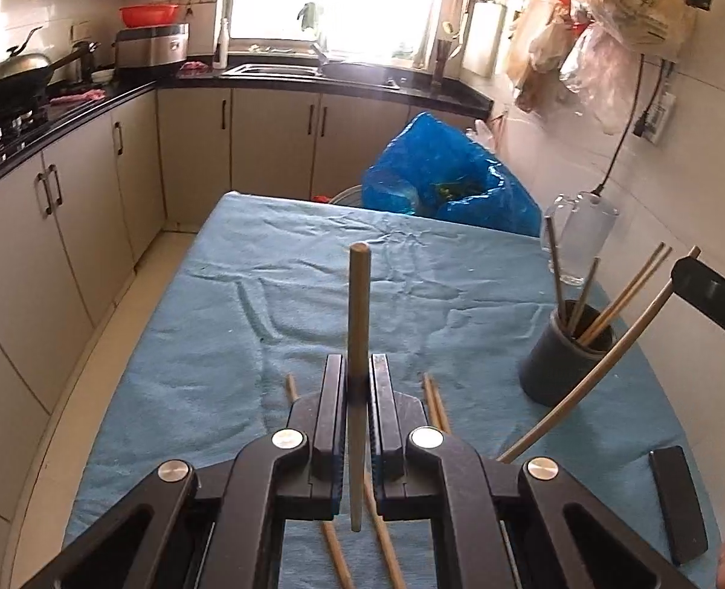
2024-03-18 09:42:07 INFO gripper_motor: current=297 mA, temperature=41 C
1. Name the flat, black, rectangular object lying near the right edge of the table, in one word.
Phone
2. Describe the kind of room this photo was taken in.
It is a kitchen with pale cabinets, dark countertops and a sink below a bright window.
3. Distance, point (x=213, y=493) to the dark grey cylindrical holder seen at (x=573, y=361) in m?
approximately 0.362 metres
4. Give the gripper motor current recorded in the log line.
297 mA
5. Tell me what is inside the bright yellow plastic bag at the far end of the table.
The plastic bag at the far end of the table is blue, not yellow, and its contents can't be made out clearly.
